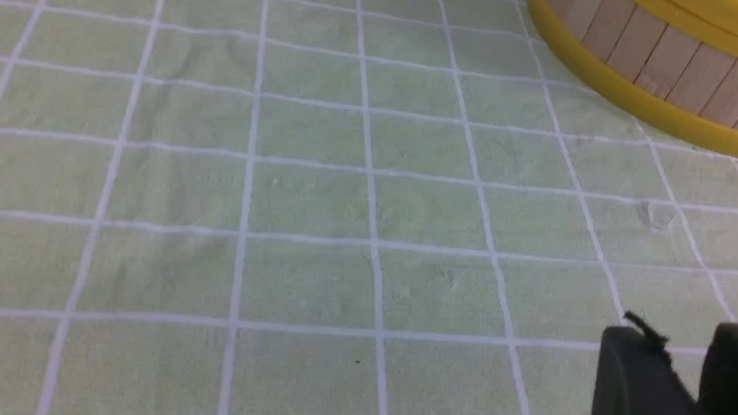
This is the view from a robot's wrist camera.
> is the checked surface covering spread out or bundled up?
spread out
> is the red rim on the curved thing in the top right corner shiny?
the rim on that curved thing is actually yellow, not red.
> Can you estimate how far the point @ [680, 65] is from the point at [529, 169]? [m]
0.098
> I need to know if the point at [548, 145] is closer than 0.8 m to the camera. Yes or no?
Yes.
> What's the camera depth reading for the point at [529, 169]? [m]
0.326
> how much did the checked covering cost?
can't tell from the photo
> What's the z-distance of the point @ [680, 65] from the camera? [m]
0.341
